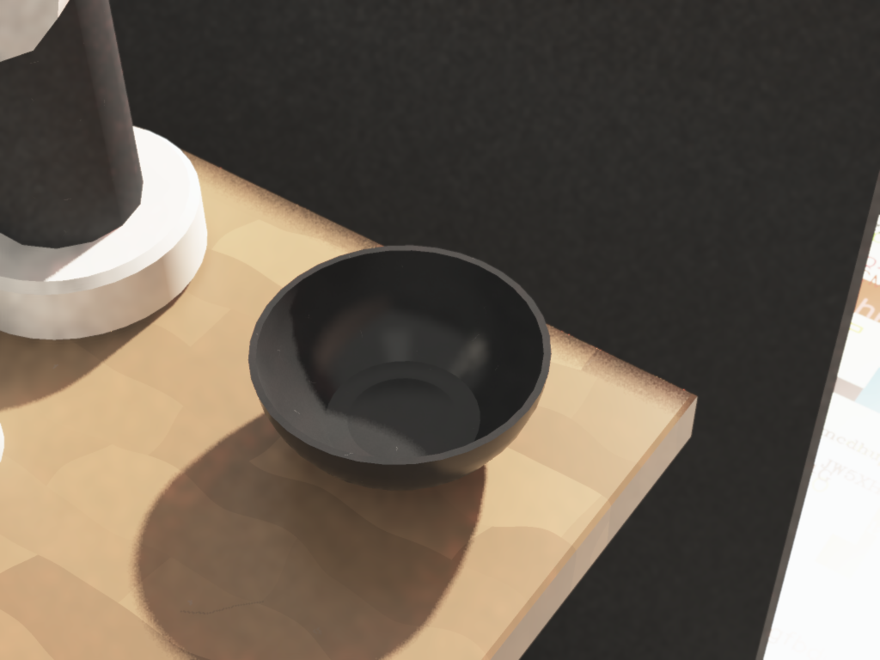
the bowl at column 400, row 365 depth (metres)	0.646
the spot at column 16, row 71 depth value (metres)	0.589
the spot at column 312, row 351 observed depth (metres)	0.634
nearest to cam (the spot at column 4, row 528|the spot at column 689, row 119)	spot at column 4, row 528
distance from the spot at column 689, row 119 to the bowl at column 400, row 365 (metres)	0.215
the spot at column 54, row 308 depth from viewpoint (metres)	0.647
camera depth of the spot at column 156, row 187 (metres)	0.682
